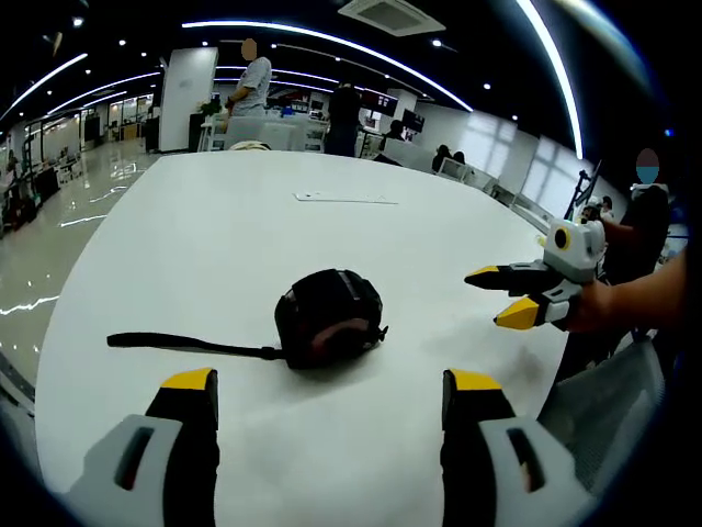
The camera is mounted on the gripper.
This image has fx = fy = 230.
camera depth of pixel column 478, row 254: 50.5 centimetres
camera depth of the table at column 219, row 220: 36.0 centimetres
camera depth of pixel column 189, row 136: 338.0 centimetres
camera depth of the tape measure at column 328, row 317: 15.8 centimetres
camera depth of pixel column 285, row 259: 31.5 centimetres
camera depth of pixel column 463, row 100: 442.4 centimetres
